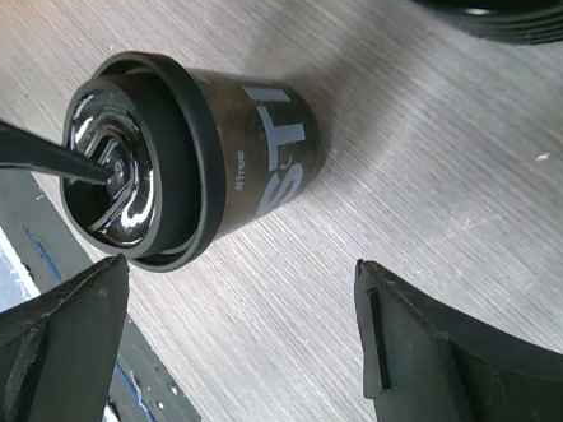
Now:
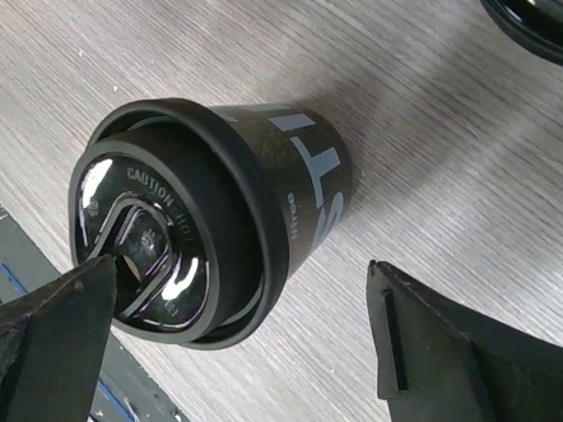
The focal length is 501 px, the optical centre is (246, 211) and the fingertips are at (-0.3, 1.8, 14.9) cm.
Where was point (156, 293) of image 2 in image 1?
[117, 214]
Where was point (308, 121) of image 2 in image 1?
[284, 98]
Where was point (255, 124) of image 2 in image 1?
[226, 89]
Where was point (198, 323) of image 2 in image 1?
[143, 242]
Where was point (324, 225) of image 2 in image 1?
[277, 187]
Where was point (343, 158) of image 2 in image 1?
[309, 134]
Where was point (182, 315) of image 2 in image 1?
[134, 235]
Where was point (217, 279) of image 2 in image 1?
[160, 207]
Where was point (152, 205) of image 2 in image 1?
[124, 139]
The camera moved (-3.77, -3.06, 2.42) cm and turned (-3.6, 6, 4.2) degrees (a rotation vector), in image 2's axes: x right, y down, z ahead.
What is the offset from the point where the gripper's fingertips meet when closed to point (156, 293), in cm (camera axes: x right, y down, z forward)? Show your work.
In image 1: (117, 214)
Lens distortion: small
Without the rotation = (117, 214) rotated by (3.6, -6, -4.2) degrees = (59, 194)
Shift in y = 194 − 293 = -99 px
Pixels from centre = 194 − 211 = -17 px
Depth = (focal length × move down − pixels from centre × move ahead) ÷ shift = (501 × (-3.06) − (-17) × 2.42) ÷ (-99) = (-1533.06 − (-41.14)) ÷ (-99) = -1491.92 ÷ (-99) = 15.1 cm
Right of the camera = (x − centre x) × depth ÷ focal length = (156 − 246) × 15.1 ÷ 501 = -2.7 cm
Down from the camera = (y − centre y) × depth ÷ focal length = (293 − 211) × 15.1 ÷ 501 = 2.5 cm
From the fingertips = (right, down, depth) − fingertips = (-2.7, 2.5, 15.1) − (-0.3, 1.8, 14.9) = (-2.4, 0.7, 0.2) cm
Would closing now pinch that exact spot? maybe
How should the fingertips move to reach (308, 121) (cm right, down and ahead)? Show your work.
In image 1: (284, 98)
Lens distortion: small
Without the rotation = (284, 98) rotated by (3.6, -6, -4.2) degrees = (222, 64)
Shift in x = 222 − 308 = -86 px
Pixels from centre = 222 − 246 = -24 px
Depth = (focal length × move right − pixels from centre × move ahead) ÷ shift = (501 × (-3.77) − (-24) × 2.42) ÷ (-86) = (-1888.77 − (-58.08)) ÷ (-86) = -1830.69 ÷ (-86) = 21.3 cm
Right of the camera = (x − centre x) × depth ÷ focal length = (308 − 246) × 21.3 ÷ 501 = 2.6 cm
Down from the camera = (y − centre y) × depth ÷ focal length = (121 − 211) × 21.3 ÷ 501 = -3.8 cm
From the fingertips = (right, down, depth) − fingertips = (2.6, -3.8, 21.3) − (-0.3, 1.8, 14.9) = (2.9, -5.6, 6.4) cm
Would closing now pinch that exact spot? no
